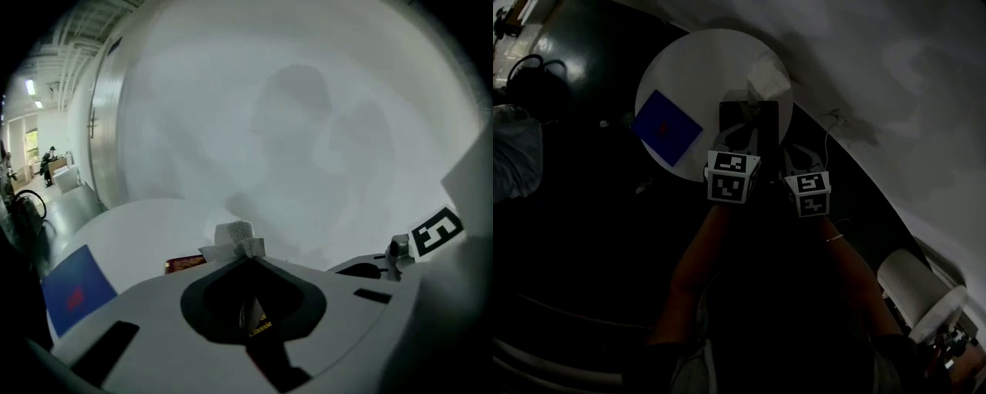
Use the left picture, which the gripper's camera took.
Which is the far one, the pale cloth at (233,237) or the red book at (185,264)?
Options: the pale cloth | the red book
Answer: the red book
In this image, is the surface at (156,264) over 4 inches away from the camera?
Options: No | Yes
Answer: Yes
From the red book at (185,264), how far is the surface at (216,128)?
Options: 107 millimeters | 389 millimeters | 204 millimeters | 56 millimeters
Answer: 389 millimeters
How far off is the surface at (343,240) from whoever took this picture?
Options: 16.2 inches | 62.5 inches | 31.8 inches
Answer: 16.2 inches
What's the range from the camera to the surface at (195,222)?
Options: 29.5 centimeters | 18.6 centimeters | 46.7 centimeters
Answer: 29.5 centimeters
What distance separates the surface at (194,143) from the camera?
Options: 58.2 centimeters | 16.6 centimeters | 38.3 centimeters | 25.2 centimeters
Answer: 38.3 centimeters
